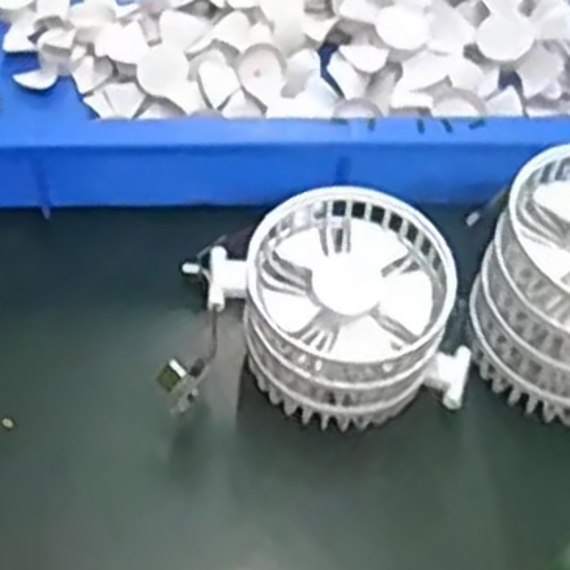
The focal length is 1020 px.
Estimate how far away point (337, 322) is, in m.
0.440
